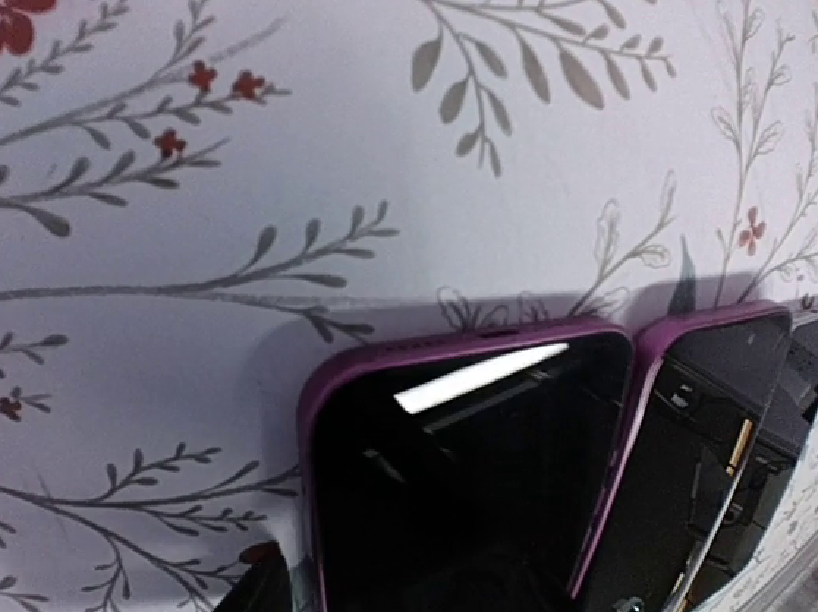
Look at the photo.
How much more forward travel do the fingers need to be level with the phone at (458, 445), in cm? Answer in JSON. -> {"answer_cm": 0.8}
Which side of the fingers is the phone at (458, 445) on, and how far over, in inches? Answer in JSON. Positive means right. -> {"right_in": 0.4}
